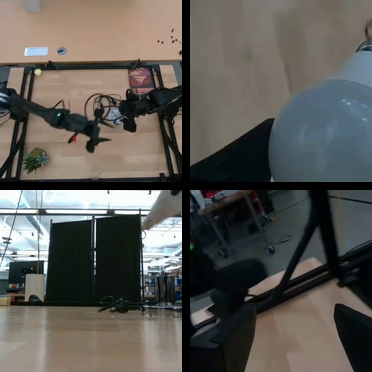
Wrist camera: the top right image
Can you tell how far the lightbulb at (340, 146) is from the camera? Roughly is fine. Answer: 0.07 m
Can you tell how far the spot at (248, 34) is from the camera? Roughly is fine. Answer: 0.36 m
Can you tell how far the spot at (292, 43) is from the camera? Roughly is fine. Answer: 0.34 m
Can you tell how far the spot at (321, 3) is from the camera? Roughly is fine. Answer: 0.34 m
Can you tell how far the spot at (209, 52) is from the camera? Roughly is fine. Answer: 0.36 m
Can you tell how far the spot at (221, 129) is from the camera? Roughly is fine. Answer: 0.34 m
